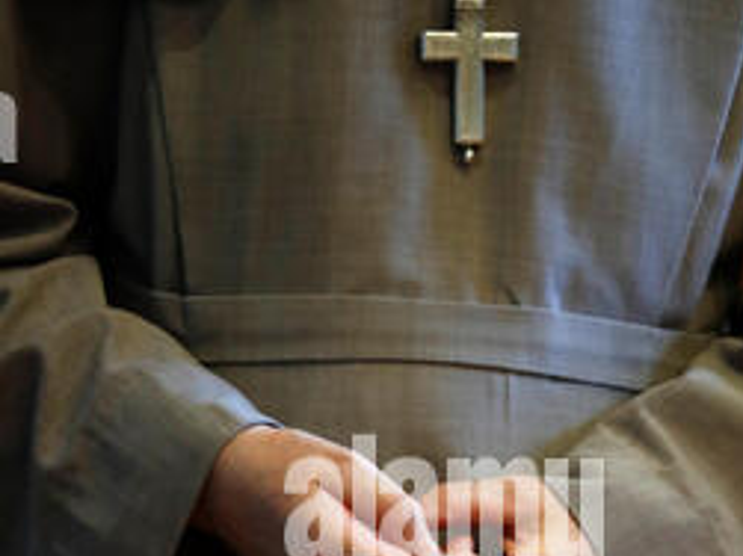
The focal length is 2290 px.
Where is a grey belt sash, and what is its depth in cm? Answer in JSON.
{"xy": [412, 332], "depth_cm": 121.7}
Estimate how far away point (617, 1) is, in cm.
124.0
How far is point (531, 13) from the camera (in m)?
1.239
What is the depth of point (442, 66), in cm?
123.1
